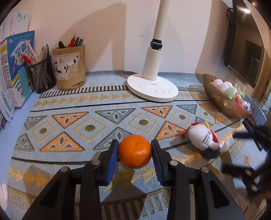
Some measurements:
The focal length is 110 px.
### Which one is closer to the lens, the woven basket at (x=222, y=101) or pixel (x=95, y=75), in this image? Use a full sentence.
Of the two, the woven basket at (x=222, y=101) and pixel (x=95, y=75), the one nearest the camera is the woven basket at (x=222, y=101).

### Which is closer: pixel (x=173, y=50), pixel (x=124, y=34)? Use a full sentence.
Of pixel (x=173, y=50) and pixel (x=124, y=34), the camera is closer to pixel (x=124, y=34).

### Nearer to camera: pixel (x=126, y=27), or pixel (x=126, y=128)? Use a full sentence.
Weighing pixel (x=126, y=27) against pixel (x=126, y=128) for camera distance, the nearer is pixel (x=126, y=128).

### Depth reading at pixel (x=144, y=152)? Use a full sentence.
In this image, the depth of pixel (x=144, y=152) is roughly 3.9 inches.

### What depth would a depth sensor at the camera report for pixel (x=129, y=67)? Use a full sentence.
Seen from the camera, pixel (x=129, y=67) lies at a depth of 14.2 inches.

